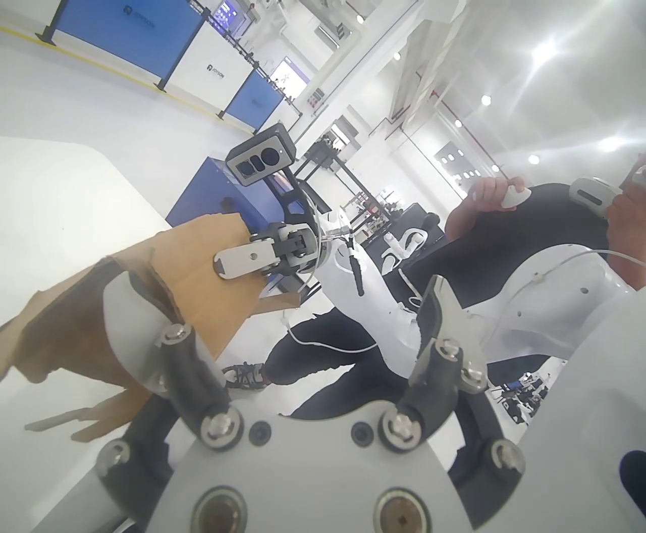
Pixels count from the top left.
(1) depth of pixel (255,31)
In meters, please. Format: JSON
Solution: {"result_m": 5.02}
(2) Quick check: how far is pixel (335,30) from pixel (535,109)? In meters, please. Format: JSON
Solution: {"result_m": 4.47}
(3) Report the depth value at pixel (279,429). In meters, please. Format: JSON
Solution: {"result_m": 0.06}
